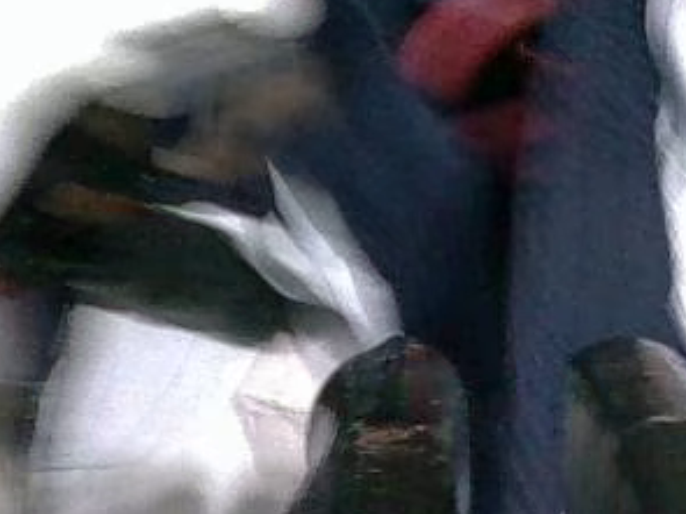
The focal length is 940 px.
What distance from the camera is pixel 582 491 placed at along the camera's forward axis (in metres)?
0.08

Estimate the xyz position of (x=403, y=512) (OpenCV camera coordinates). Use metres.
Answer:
(0.004, 0.018, 0.066)

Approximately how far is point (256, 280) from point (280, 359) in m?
0.02

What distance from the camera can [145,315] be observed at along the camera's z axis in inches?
8.68

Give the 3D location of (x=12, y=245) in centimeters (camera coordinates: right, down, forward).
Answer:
(-6.8, -0.2, 20.4)

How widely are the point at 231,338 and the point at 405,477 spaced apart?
0.18 m

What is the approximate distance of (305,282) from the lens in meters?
0.21

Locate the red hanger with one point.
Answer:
[498, 10]

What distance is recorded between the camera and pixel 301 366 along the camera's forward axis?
0.23 metres

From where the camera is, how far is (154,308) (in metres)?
0.22

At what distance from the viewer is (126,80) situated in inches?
7.08

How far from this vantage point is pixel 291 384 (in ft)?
0.75

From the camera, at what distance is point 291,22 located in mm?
187
